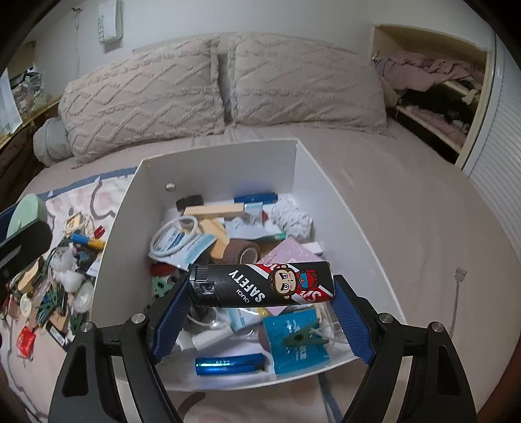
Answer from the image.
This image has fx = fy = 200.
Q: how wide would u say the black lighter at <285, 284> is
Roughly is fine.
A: Something like 2 centimeters.
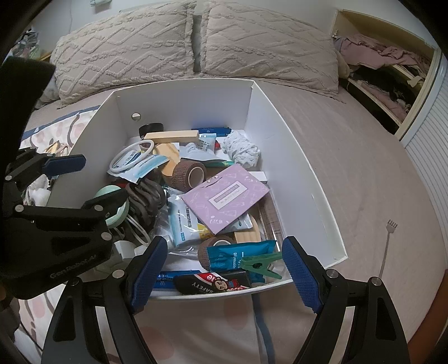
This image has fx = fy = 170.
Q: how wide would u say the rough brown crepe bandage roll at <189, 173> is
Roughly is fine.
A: Something like 4 centimeters.
